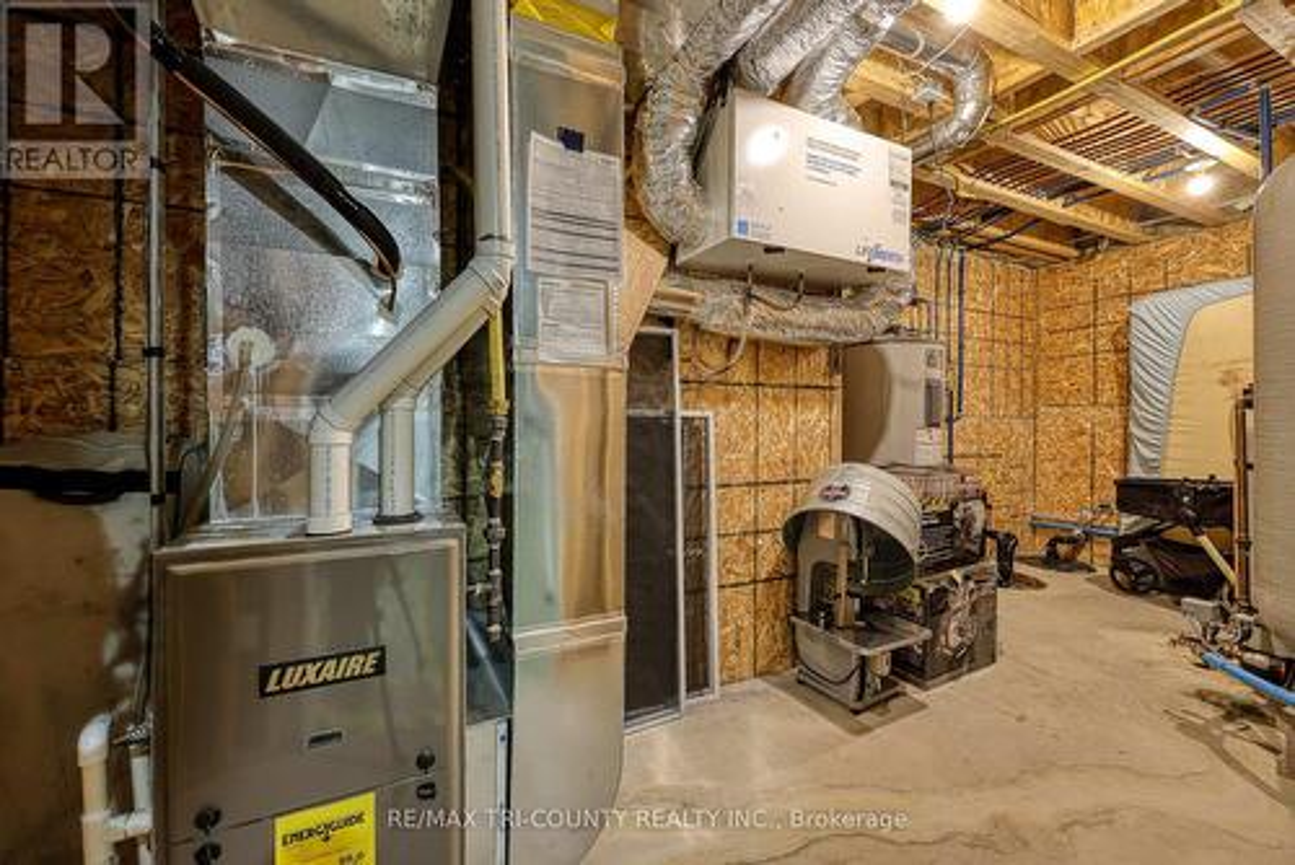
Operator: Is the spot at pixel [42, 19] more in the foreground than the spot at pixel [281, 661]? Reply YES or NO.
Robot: NO
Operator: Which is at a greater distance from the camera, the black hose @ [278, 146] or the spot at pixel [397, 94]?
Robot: the spot at pixel [397, 94]
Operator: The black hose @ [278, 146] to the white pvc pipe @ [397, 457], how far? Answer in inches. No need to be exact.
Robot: 21 inches
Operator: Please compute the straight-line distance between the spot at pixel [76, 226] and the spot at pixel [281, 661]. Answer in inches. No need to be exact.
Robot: 38 inches
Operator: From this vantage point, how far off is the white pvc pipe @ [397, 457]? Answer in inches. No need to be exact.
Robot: 42 inches
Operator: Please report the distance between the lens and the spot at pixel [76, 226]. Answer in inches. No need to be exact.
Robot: 48 inches
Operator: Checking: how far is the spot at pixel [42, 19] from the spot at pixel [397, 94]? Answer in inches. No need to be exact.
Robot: 26 inches
